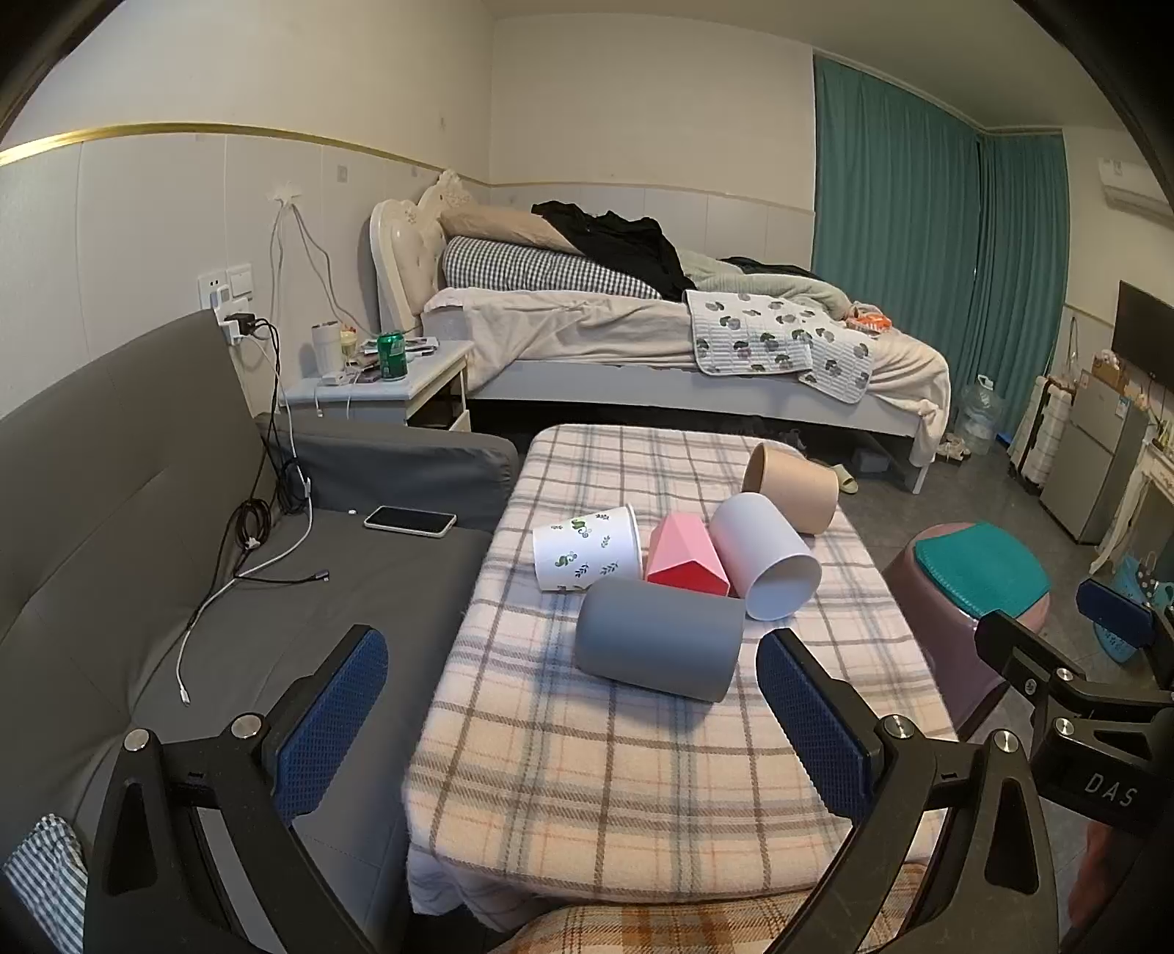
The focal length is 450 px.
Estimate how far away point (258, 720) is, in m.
0.063
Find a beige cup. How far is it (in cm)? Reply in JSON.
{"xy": [805, 492], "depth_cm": 40.1}
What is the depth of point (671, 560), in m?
0.317
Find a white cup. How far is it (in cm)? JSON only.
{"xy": [588, 548], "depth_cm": 34.0}
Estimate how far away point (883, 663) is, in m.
0.288
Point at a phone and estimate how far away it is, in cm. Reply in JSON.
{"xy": [389, 518], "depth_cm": 78.2}
